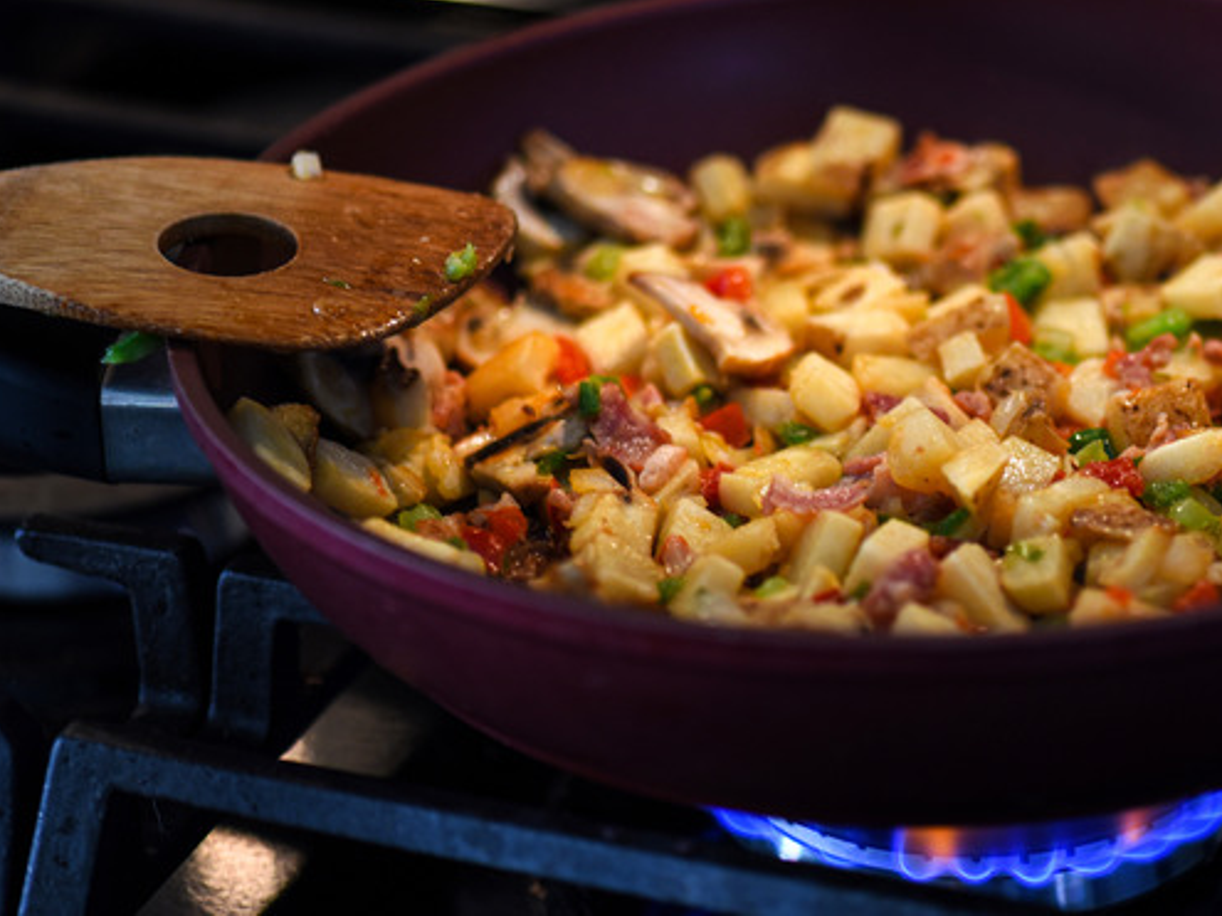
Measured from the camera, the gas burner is 442 mm away.
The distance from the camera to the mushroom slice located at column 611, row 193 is 562 mm.
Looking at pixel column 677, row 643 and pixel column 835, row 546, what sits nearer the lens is pixel column 677, row 643.
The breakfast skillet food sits 497 mm from the camera.
